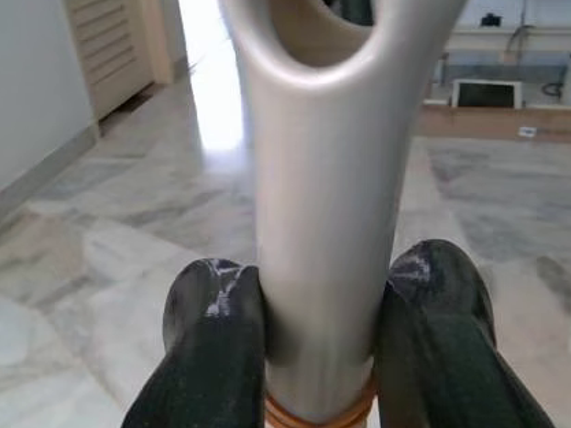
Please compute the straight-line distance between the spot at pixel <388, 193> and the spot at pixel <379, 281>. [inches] 0.7
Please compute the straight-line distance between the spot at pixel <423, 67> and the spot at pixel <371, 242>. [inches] 1.0
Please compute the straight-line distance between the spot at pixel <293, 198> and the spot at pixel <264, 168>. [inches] 0.2
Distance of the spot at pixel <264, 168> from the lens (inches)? 3.0
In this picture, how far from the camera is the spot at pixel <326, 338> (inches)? 3.5
